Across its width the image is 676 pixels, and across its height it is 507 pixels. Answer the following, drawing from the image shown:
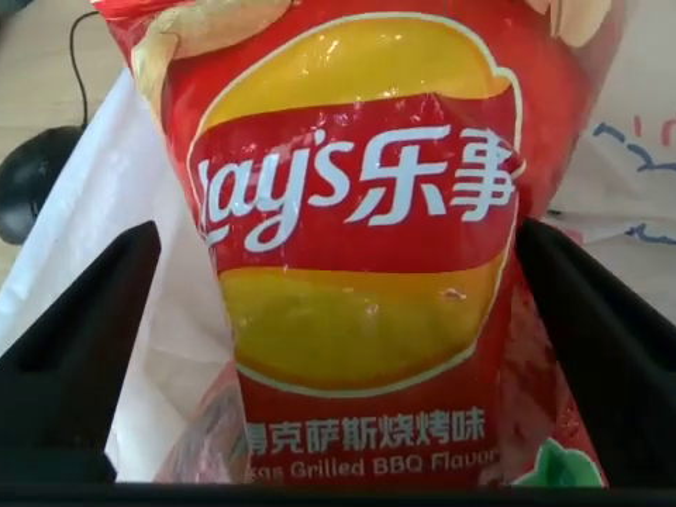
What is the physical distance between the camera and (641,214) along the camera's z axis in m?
0.171

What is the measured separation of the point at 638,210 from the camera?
0.566ft

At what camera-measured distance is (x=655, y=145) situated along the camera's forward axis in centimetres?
17.7

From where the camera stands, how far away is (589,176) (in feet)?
0.596

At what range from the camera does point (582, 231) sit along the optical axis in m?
0.176

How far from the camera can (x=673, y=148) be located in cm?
17.5
